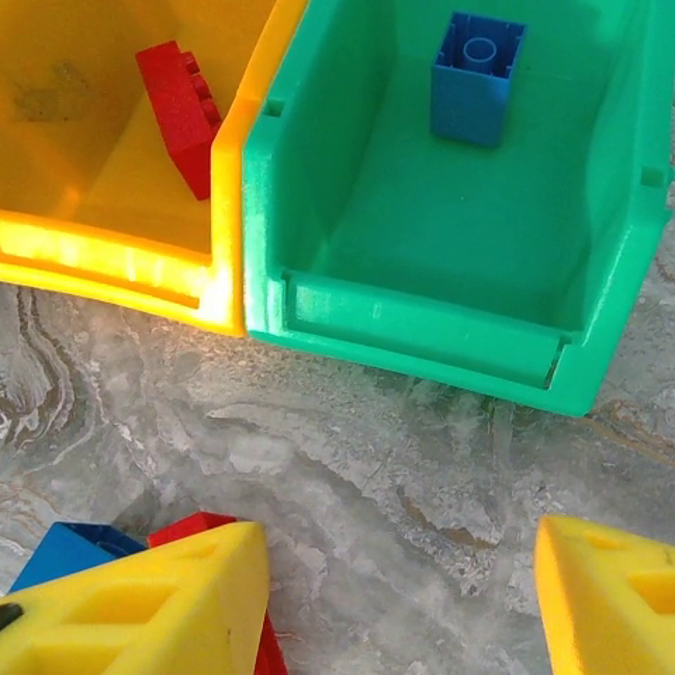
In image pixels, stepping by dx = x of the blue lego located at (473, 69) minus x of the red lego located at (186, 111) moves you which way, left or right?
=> Right.
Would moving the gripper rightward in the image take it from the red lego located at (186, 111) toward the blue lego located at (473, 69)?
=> Yes.
